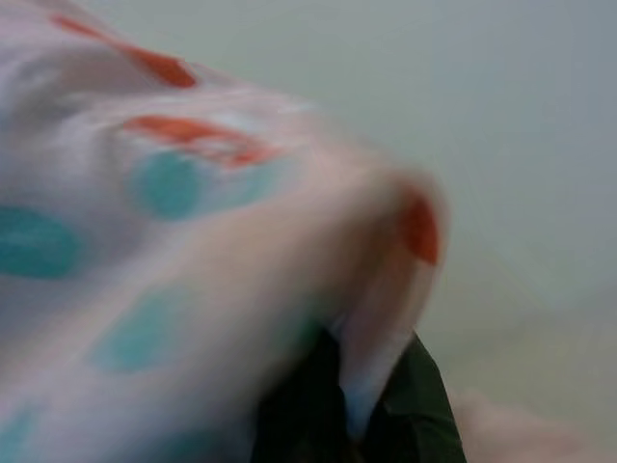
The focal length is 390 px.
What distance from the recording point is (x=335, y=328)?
2.81 inches

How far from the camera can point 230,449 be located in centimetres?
7.0

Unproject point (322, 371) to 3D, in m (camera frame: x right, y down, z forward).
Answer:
(0.002, 0.024, 0.067)

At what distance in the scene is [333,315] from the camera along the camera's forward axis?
0.071m

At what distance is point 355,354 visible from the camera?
70mm

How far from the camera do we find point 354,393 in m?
0.068

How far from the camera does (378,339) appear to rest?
7.0cm

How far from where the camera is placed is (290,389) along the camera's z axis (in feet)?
0.217

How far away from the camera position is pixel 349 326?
71mm

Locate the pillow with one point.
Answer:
[193, 241]
